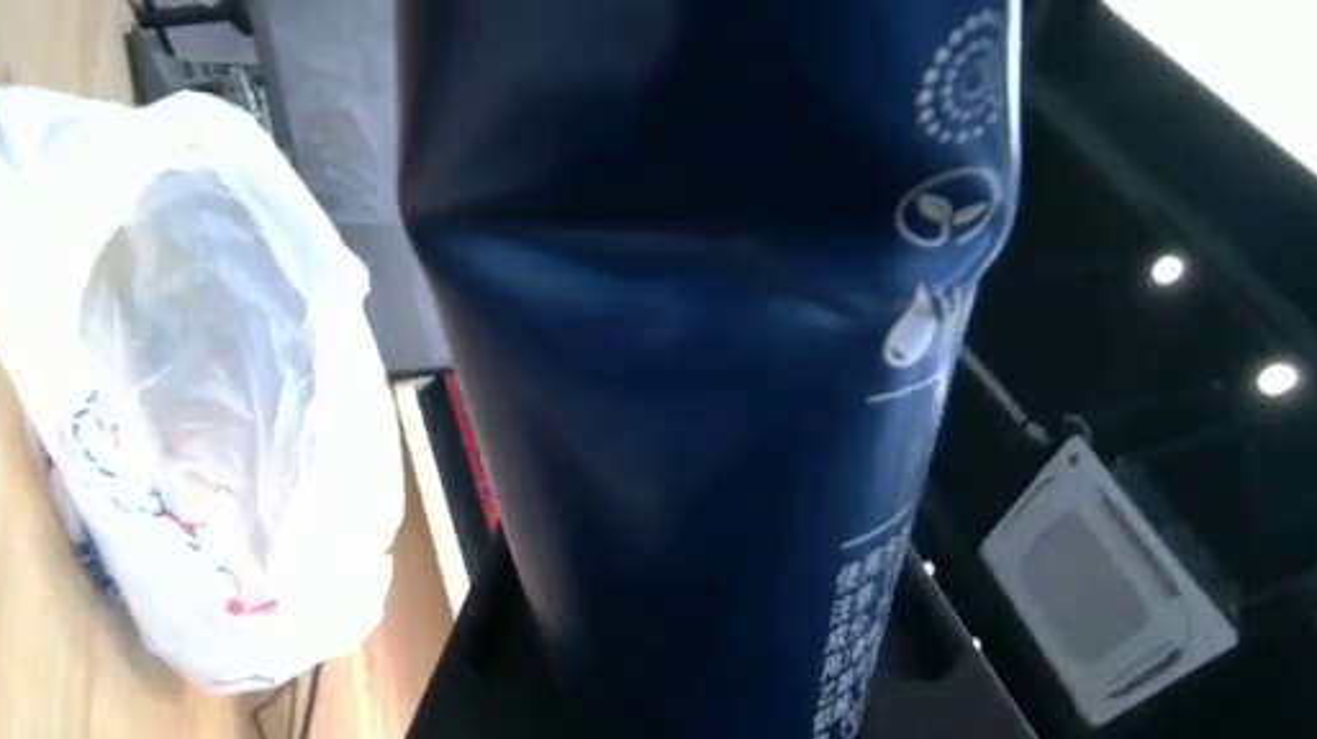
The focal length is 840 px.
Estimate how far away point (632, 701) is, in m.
0.063
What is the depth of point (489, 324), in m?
0.050
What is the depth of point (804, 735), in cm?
6.5
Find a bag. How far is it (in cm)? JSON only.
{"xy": [165, 278], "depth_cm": 52.4}
